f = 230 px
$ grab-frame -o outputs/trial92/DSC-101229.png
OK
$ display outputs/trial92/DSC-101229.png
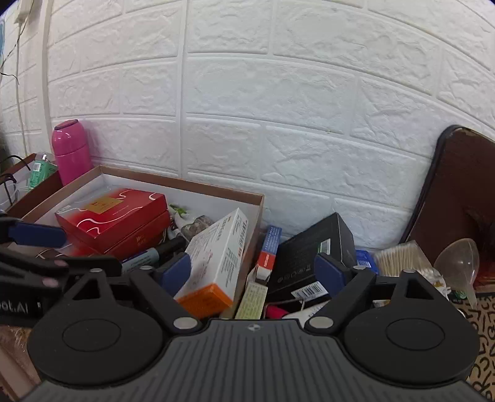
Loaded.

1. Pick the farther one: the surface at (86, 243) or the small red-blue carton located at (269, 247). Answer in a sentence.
The small red-blue carton located at (269, 247) is the farther one.
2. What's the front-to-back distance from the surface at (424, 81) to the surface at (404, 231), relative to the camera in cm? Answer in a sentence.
It's 9.8 centimetres deeper.
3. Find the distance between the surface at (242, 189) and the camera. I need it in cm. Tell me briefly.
Close to 27.7 centimetres.
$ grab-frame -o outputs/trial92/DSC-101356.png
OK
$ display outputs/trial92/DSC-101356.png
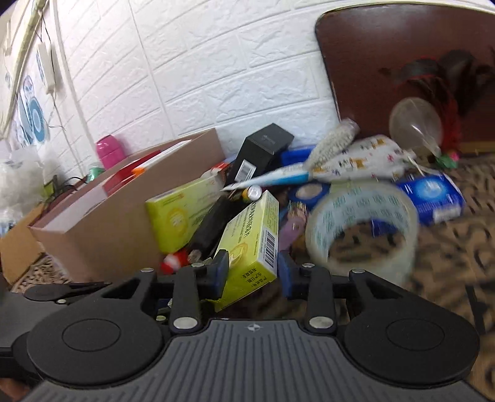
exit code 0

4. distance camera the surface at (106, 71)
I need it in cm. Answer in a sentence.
It's 42.0 centimetres away.
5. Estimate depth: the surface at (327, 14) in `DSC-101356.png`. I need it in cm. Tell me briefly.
Roughly 24.1 centimetres from the viewpoint.
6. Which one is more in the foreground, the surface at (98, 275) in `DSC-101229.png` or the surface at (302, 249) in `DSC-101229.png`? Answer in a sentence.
It's the surface at (98, 275) in `DSC-101229.png`.
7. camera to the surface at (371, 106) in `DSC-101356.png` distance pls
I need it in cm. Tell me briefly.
About 29.2 centimetres.
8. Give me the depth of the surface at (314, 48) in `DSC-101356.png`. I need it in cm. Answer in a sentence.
The surface at (314, 48) in `DSC-101356.png` sits about 28.8 centimetres away.
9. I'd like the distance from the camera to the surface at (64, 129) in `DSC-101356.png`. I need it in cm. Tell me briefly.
About 59.3 centimetres.
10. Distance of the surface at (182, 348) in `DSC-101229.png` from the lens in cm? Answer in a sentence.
It's about 4.6 centimetres away.
